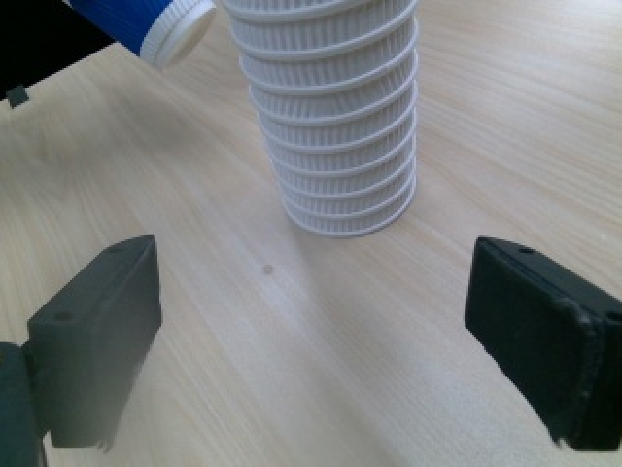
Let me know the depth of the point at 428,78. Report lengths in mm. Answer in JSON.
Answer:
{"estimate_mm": 313}
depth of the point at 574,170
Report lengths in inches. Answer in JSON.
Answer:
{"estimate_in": 9.3}
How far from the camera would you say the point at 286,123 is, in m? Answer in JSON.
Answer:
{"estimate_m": 0.182}
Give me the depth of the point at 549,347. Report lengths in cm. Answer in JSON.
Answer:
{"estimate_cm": 7.7}
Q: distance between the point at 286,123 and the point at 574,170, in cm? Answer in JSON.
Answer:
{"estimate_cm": 16.1}
